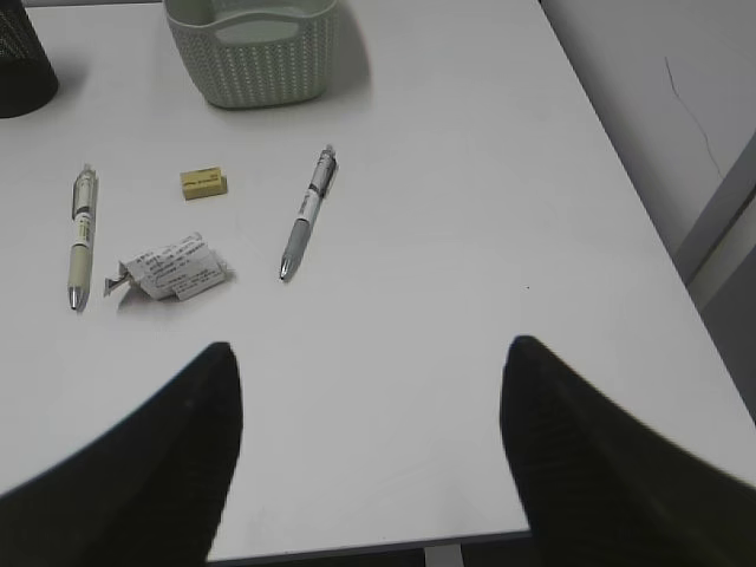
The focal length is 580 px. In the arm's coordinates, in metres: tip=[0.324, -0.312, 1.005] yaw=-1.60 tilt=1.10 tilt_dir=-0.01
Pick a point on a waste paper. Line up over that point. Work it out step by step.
Waste paper: at (170, 271)
Where the gripper would land: below the picture
Error right in the picture ≈ -0.135 m
Error up in the picture ≈ 0.181 m
Picture right, in the arm's axes = (cos(yaw), sin(yaw)) = (cos(-1.60), sin(-1.60)) = (-0.029, -1.000)
Picture up, in the arm's axes = (-sin(yaw), cos(yaw)) = (1.000, -0.029)
Move = error right × picture right + error up × picture up = -0.135 × (-0.029, -1.000) + 0.181 × (1.000, -0.029) = (0.185, 0.130) m
New position = tip + move = (0.324, -0.312) + (0.185, 0.130) = (0.509, -0.182) m
Distance to move = √(0.185² + 0.130²) = 0.226 m
Lined up to begin with (within 0.02 m)? 0.226 ≥ 0.02, so no
